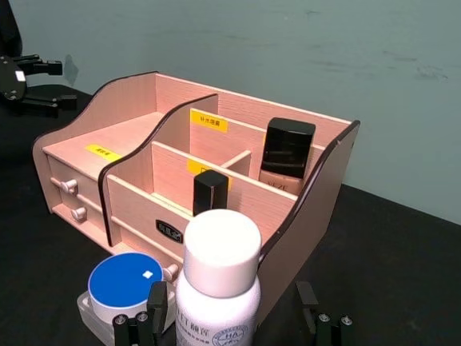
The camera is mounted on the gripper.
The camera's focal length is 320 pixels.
The bright-blue lid has a width of 2.0 inches.
From the viewpoint of this photo, the bright-blue lid is 8.9 inches away.
The distance of the white bottle at [219, 287] from the bright-blue lid at [121, 281] is about 4.6 inches.
